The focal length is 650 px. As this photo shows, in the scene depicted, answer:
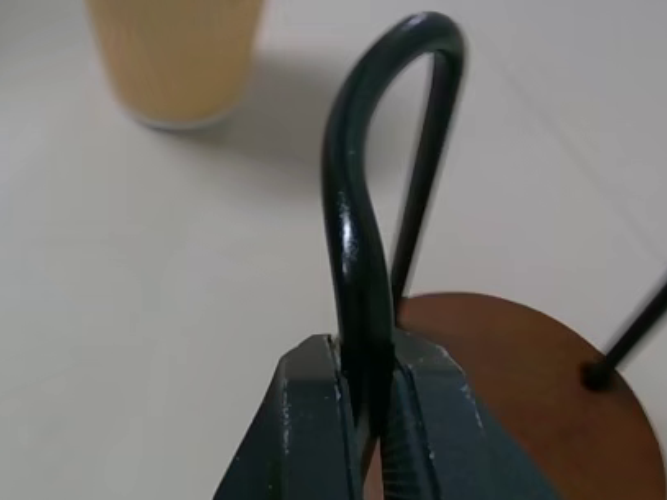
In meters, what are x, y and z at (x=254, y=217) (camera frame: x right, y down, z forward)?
(-0.029, -0.012, 0.238)

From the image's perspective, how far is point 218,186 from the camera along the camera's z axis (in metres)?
0.243

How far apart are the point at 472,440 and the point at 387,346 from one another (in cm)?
1.8

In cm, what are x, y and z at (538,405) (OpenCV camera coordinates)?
(6.2, 4.8, 19.9)

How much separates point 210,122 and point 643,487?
0.648ft

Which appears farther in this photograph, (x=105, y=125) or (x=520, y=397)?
(x=105, y=125)

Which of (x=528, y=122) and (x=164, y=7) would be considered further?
(x=528, y=122)

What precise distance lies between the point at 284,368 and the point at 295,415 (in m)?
0.010

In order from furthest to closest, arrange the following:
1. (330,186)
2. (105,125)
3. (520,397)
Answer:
(105,125) → (520,397) → (330,186)

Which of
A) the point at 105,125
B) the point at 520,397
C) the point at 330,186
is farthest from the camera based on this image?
the point at 105,125

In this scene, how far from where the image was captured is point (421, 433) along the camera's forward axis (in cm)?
6.9

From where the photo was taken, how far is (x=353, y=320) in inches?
3.23

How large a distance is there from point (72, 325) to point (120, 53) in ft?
0.318

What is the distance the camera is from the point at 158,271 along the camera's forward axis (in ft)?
0.711

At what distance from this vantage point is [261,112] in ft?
0.874

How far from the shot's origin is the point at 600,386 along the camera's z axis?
0.211 m

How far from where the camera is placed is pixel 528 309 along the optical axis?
0.730ft

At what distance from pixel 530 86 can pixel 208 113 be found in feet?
0.501

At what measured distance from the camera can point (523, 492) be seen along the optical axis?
0.064 metres

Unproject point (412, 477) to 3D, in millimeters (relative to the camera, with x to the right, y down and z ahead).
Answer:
(8, 24, 67)

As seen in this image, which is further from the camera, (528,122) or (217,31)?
(528,122)

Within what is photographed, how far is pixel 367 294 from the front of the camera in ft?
0.269

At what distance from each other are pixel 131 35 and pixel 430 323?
13.7 cm
